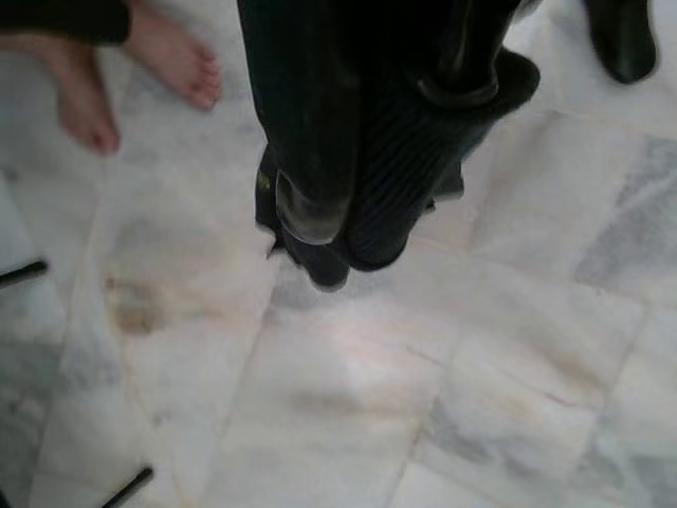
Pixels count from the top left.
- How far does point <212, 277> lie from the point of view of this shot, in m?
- 0.630 m
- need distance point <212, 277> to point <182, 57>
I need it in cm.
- 30.4 cm
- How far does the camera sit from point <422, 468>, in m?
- 0.644 m
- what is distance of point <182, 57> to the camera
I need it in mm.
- 549 mm
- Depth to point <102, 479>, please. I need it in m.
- 0.724 m
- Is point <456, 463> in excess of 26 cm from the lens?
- yes
